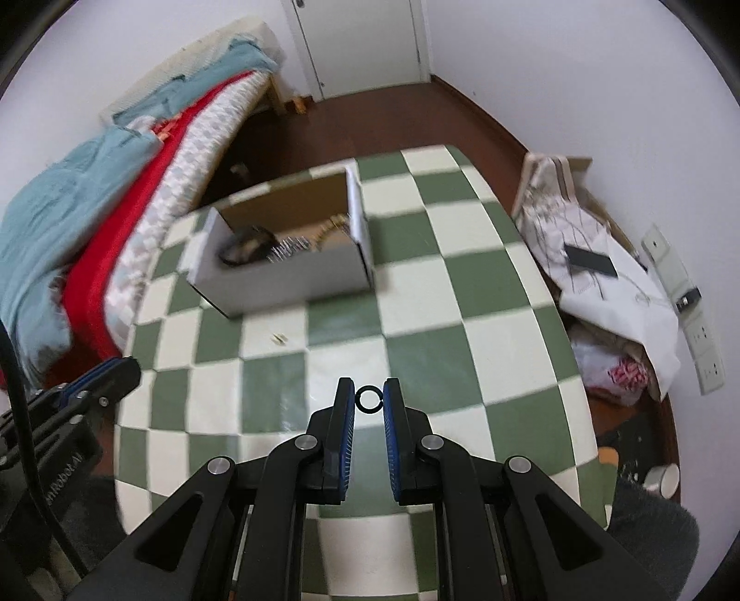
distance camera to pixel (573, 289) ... 52.8 centimeters.
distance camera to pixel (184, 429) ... 25.2 centimeters.
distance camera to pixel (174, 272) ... 37.8 centimeters.
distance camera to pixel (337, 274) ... 27.2 centimeters.
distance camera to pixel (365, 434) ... 22.8 centimeters.
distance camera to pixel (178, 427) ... 25.4 centimeters.
